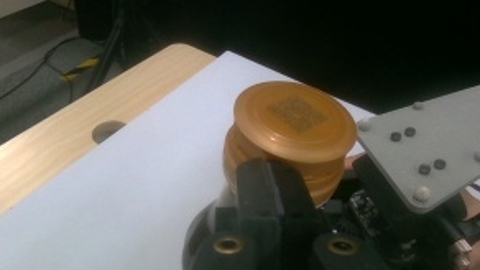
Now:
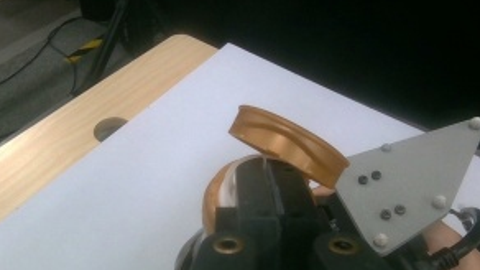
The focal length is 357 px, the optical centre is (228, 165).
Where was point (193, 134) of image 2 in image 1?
[193, 135]
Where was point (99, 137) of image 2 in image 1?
[97, 139]
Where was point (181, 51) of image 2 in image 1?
[180, 59]
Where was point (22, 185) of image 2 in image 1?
[17, 186]
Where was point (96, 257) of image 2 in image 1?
[94, 257]
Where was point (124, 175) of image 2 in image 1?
[123, 175]
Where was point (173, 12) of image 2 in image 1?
[169, 30]
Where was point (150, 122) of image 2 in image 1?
[150, 124]
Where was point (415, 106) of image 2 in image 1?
hidden
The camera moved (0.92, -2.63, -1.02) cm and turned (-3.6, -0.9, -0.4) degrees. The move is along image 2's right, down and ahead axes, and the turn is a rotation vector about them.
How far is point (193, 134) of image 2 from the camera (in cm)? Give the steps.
Match in image 1: (193, 135)
Lens distortion: small
With the camera's turn undone = (193, 135) rotated by (3.6, 0.9, 0.4) degrees = (199, 112)
Parallax in y = 112 − 134 = -22 px
Pixels from centre = 112 − 165 = -53 px
Depth = (focal length × move down − pixels from centre × move ahead) / parallax = (357 × (-2.63) − (-53) × (-1.02)) / (-22) = (-938.91 − 54.06) / (-22) = -992.97 / (-22) = 45.1 cm
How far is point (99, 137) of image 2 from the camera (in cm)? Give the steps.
Match in image 1: (97, 139)
Lens distortion: small
With the camera's turn undone = (97, 139) rotated by (3.6, 0.9, 0.4) degrees = (103, 116)
Parallax in y = 116 − 137 = -21 px
Pixels from centre = 116 − 165 = -49 px
Depth = (focal length × move down − pixels from centre × move ahead) / parallax = (357 × (-2.63) − (-49) × (-1.02)) / (-21) = (-938.91 − 49.98) / (-21) = -988.89 / (-21) = 47.1 cm
